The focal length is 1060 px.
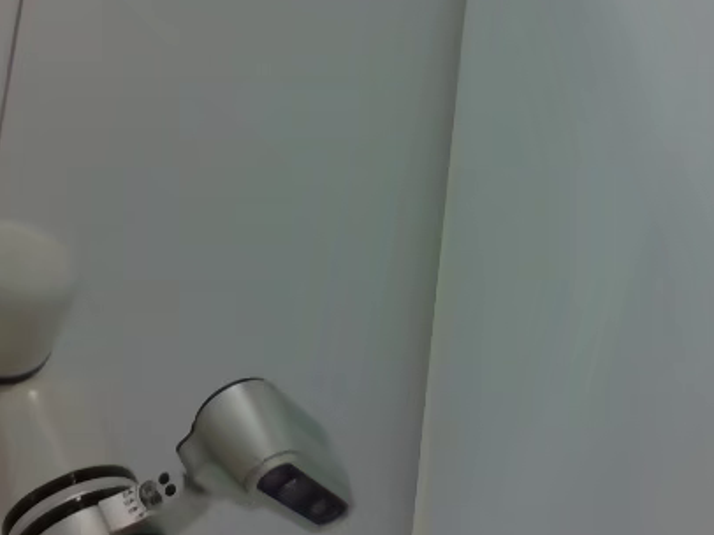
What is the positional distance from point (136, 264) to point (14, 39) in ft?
0.600

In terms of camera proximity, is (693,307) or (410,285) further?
(410,285)

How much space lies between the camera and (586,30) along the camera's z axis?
76.7 cm

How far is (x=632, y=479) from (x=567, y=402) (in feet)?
0.269

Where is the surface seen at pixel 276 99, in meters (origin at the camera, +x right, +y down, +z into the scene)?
(-0.064, -0.134, 0.853)

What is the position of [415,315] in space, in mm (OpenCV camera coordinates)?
(48, 40, 870)

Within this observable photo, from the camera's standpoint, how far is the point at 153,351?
2.595 feet

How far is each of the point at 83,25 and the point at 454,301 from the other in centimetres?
35.3

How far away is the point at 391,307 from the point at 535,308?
14.3 centimetres

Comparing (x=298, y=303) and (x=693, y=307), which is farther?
(x=298, y=303)

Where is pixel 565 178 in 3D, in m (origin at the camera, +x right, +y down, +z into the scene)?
(0.150, -0.064, 0.758)

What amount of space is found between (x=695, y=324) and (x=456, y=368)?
0.257 m

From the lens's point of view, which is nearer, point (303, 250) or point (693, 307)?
point (693, 307)

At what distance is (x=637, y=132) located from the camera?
2.288ft

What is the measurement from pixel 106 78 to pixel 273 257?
0.182 metres

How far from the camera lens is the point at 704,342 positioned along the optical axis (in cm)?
60.7

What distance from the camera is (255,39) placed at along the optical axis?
0.851m

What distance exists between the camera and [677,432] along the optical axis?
24.12 inches

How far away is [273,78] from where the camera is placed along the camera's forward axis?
2.800 ft

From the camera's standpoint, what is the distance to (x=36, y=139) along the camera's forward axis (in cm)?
78.2

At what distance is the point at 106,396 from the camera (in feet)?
2.557
